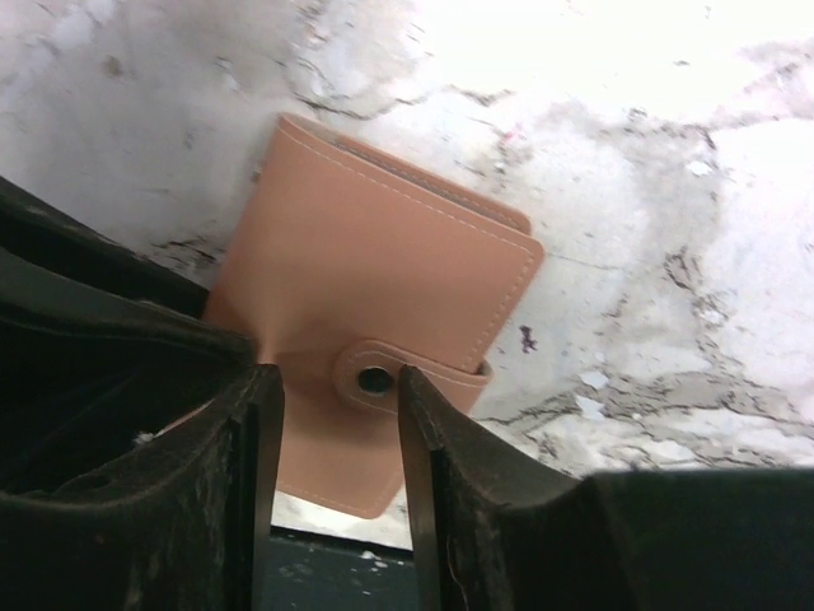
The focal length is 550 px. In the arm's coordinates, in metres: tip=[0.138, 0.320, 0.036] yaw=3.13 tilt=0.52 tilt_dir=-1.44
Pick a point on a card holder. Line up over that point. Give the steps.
Card holder: pixel (379, 267)
Spot straight below the gripper: (340, 374)
Gap right in the image: about 0.011 m
Gap up in the image: about 0.031 m
Image right, in the arm's axes = (cos(yaw), sin(yaw)) = (cos(3.13), sin(3.13)) = (-1.000, 0.012)
Image up, in the arm's axes = (-sin(yaw), cos(yaw)) = (-0.012, -1.000)
Move = gap right * image right + gap up * image up = 0.011 * (-1.000, 0.012) + 0.031 * (-0.012, -1.000) = (-0.011, -0.031) m
Target = tip + move = (0.138, 0.320) + (-0.011, -0.031) = (0.127, 0.289) m
Length of the move = sqrt((-0.011)^2 + (-0.031)^2) = 0.033 m
Lined up already (within 0.02 m)? 0.033 >= 0.02, so no
